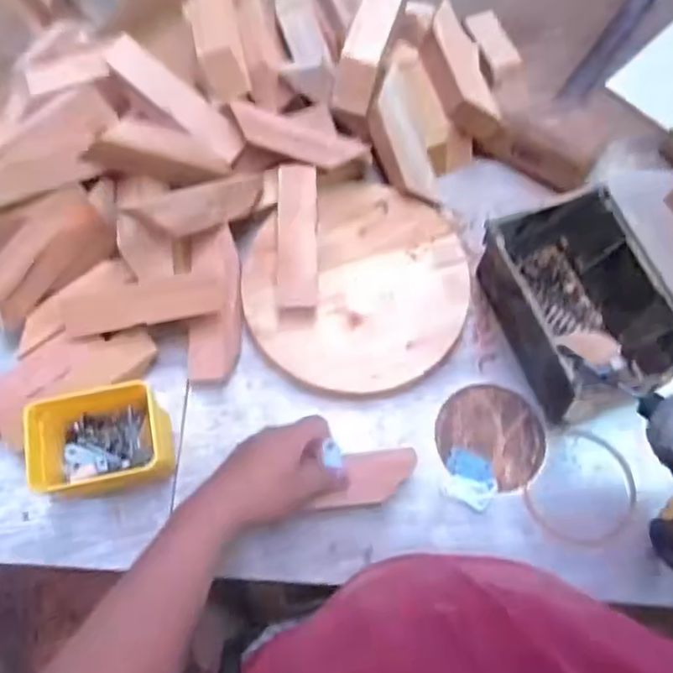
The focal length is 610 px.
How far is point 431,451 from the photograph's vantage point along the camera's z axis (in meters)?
0.613

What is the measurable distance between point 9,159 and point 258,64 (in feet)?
0.917

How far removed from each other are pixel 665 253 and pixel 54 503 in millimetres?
725

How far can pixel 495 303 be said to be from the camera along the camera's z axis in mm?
653

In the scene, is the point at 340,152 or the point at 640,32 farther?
the point at 640,32

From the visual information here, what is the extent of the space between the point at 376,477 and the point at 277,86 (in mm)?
443

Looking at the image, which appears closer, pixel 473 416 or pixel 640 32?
pixel 473 416

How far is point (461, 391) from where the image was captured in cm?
63.9

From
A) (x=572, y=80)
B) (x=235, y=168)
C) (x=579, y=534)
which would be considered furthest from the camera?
(x=572, y=80)

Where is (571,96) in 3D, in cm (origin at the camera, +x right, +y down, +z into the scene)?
(27.8, -28.4, 71.7)

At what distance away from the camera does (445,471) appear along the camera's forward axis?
23.89 inches

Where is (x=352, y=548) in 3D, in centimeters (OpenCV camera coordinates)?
(1.5, 20.3, 58.1)

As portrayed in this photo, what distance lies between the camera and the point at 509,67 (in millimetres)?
755

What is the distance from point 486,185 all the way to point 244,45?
0.329 m

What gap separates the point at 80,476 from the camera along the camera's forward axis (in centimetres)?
57.6

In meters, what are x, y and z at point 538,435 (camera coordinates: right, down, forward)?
(0.209, 0.103, 0.628)

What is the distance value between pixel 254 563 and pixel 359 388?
19.8 centimetres

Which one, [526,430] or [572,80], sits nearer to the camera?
[526,430]

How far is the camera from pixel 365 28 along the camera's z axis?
24.85 inches

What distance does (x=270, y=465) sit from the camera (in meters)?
0.522

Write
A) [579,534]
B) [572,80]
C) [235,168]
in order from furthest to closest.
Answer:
[572,80] > [235,168] > [579,534]

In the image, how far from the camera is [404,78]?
2.135 feet

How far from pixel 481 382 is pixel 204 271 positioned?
31.3cm
